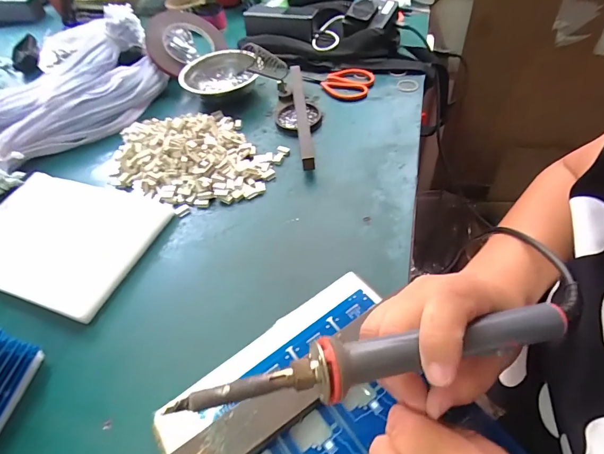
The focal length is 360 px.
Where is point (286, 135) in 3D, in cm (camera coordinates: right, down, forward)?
(-2.1, -12.6, 49.4)

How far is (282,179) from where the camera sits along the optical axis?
44.4 centimetres

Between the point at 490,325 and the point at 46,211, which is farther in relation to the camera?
the point at 46,211

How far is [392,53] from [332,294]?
1.356 feet

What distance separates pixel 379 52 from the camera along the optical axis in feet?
1.81

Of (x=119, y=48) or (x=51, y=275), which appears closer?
(x=51, y=275)

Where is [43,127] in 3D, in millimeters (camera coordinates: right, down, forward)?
(-352, -135, 487)

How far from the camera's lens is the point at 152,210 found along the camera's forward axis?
1.370 ft

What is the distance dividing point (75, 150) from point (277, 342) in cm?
42.0

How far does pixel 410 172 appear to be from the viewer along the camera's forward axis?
42.5 cm

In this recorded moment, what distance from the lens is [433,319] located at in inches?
6.39

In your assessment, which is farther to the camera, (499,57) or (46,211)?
(499,57)

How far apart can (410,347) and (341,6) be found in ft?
1.95

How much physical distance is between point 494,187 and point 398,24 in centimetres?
57.6

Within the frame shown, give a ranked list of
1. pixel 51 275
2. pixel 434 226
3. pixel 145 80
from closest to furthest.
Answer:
pixel 51 275
pixel 145 80
pixel 434 226

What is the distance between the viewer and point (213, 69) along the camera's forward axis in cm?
58.6

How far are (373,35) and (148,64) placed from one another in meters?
0.35

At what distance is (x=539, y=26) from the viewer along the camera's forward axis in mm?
786

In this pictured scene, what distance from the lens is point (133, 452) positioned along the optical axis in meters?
0.27

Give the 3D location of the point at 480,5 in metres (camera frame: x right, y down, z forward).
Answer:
(0.319, -0.396, 0.642)

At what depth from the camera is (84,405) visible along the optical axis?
29.3 centimetres

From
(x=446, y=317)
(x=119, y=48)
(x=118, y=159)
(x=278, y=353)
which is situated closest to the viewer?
(x=446, y=317)

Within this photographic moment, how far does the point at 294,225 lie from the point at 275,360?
6.28 inches
